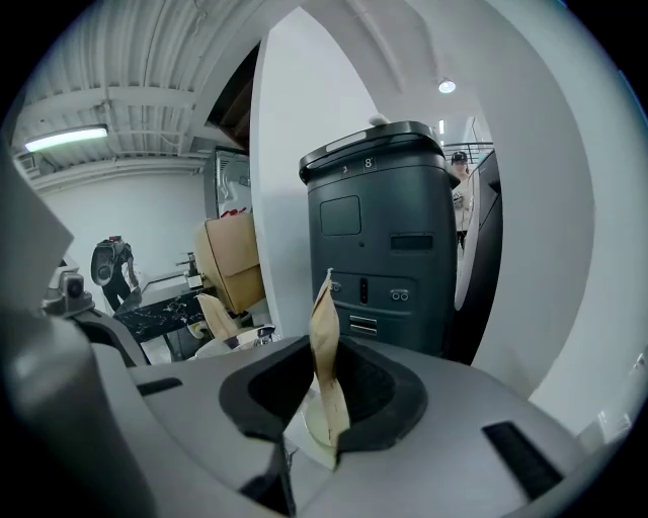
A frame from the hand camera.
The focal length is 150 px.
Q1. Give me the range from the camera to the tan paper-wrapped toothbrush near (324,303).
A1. 3.8 inches

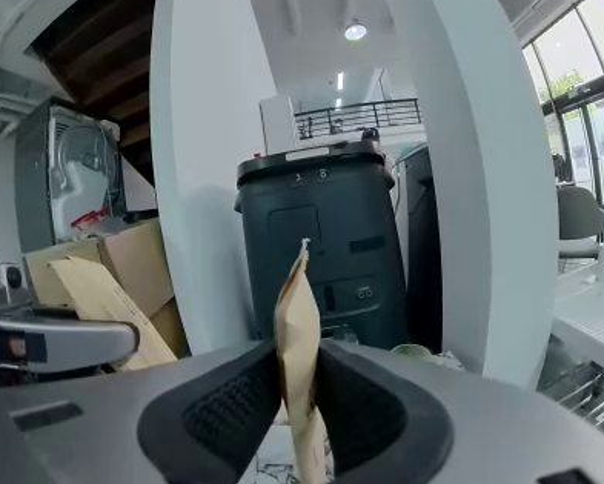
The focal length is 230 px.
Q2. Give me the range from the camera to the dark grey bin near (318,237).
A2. 28.5 inches

